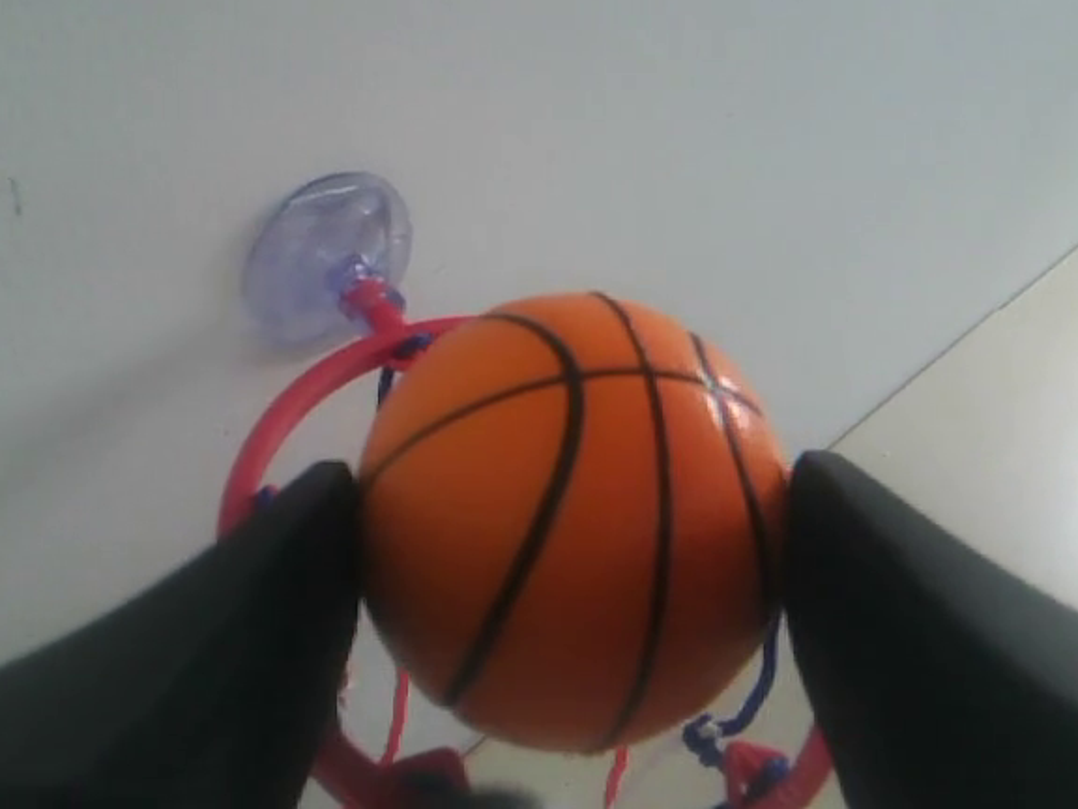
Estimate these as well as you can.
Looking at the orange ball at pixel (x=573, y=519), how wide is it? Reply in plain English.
I'd put it at 2.0 in.
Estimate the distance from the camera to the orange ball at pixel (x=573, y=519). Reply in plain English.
About 4.0 in from the camera.
